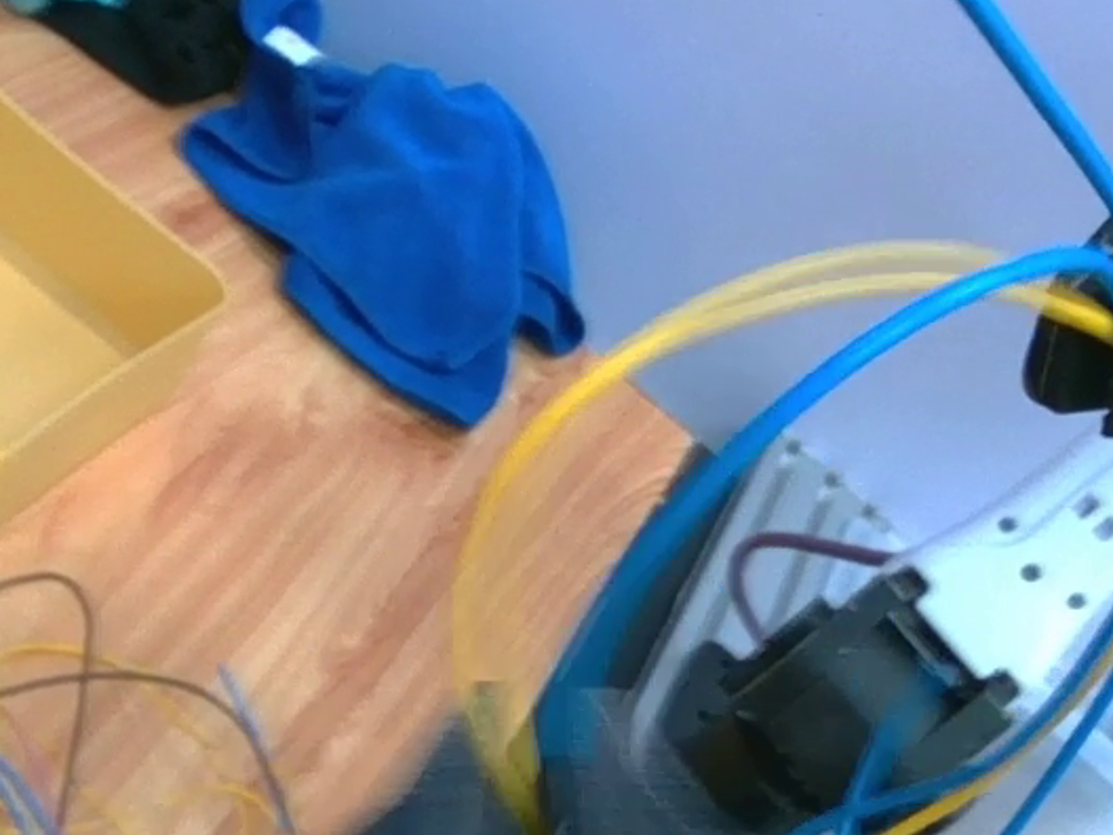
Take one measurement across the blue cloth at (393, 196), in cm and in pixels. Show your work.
Physical size ~ 20.7 cm
Edge pixels: (252, 55), (548, 351)
Size in pixels = sqrt((548 - 252)**2 + (351 - 55)**2) = 419 px
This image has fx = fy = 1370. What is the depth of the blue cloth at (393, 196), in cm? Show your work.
Depth = focal length * physical size / size in pixels = 1370 * 20.7 / 419 = 67.7 cm
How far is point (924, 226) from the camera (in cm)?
71.3
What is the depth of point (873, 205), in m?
0.72
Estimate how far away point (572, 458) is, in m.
0.68
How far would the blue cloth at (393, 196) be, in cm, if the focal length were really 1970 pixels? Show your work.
Depth = focal length * physical size / size in pixels = 1970 * 20.7 / 419 = 97.3 cm
